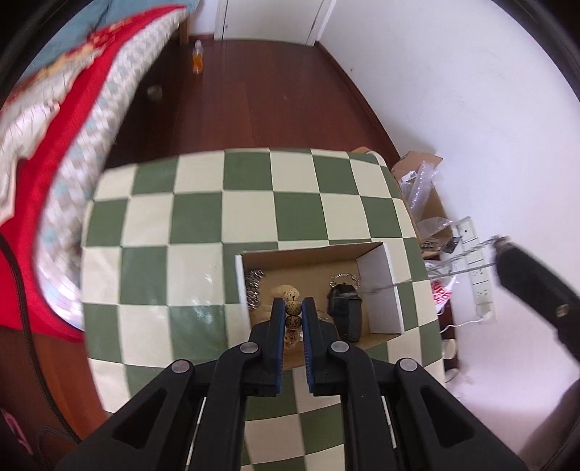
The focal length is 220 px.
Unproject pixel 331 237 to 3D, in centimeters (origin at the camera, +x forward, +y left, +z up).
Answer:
(32.1, -5.8, 1.3)

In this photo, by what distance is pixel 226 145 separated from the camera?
846mm

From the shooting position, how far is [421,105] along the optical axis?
75.8 centimetres

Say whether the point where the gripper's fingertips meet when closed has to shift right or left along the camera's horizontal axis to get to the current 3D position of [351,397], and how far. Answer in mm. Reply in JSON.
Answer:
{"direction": "right", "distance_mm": 18}

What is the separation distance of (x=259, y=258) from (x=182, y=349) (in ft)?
0.486

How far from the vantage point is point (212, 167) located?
1.013 feet

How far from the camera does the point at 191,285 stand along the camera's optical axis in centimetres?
25.1

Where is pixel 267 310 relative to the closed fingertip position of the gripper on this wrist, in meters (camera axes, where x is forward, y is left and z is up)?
(0.133, 0.029, -0.045)

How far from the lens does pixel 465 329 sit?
69.1 centimetres

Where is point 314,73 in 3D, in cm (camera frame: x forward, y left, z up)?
(124.2, -16.8, 124.6)

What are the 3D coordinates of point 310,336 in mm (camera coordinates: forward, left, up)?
(91, -8, -39)

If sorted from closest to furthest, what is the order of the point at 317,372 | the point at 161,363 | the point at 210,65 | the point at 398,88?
1. the point at 317,372
2. the point at 161,363
3. the point at 398,88
4. the point at 210,65

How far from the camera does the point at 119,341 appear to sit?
0.200 m

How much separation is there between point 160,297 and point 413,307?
377mm

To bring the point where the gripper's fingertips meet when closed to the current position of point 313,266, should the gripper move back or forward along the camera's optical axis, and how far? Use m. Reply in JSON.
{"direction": "forward", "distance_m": 0.166}

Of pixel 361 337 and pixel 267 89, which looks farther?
pixel 267 89

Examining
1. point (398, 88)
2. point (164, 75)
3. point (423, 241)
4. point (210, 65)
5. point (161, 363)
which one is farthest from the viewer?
point (210, 65)

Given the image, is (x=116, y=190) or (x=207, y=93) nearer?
(x=116, y=190)

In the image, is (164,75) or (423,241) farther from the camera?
(164,75)

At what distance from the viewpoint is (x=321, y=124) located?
103.6 cm

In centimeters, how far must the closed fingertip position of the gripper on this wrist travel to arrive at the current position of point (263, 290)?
14.6

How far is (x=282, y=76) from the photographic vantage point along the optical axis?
3.711 ft

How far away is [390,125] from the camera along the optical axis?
39.28 inches

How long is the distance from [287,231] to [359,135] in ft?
3.458

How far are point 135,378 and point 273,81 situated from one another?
58.38 inches

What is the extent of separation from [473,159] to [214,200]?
0.904 meters

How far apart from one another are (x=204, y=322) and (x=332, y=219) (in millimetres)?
231
